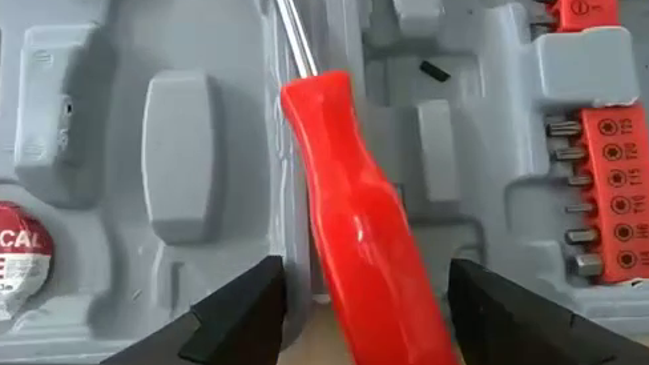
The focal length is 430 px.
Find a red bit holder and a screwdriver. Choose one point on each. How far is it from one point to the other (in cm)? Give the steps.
Red bit holder: at (629, 220), depth ~ 11.7 cm
Screwdriver: at (378, 280), depth ~ 7.9 cm
Offset in the image plane ~ 7.4 cm
Depth offset = 11.7 - 7.9 = 3.8 cm
Distance = sqrt(offset in the image plane**2 + depth offset**2) = sqrt(7.4**2 + 3.8**2) = 8.3 cm
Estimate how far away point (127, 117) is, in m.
0.126
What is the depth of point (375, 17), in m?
0.126
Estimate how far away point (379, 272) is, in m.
0.079
